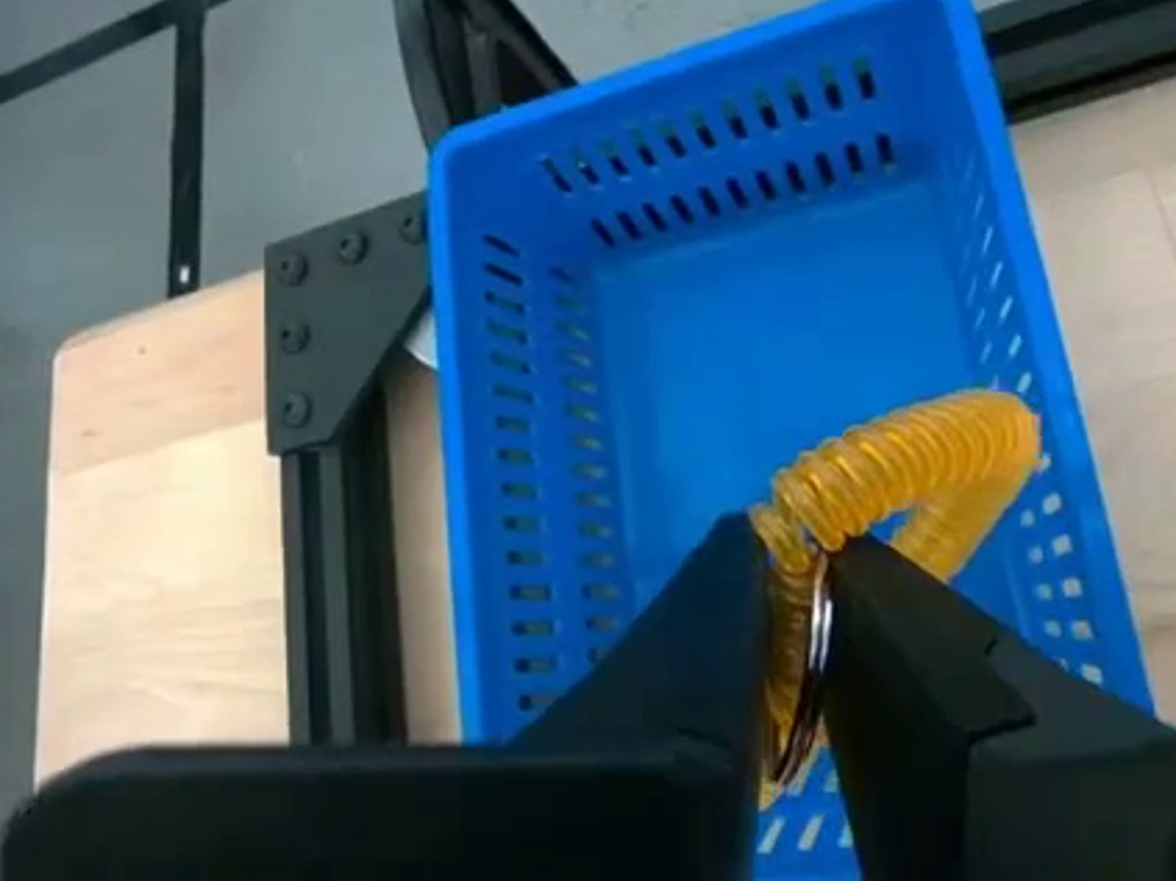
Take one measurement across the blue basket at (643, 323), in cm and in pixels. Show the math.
Actual size: about 11.3 cm
Edge pixels: (439, 379), (1060, 338)
Size in pixels = sqrt((1060 - 439)^2 + (379 - 338)^2) = 622 px
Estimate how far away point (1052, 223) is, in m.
0.199
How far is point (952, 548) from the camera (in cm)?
12.0
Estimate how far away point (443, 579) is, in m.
0.230
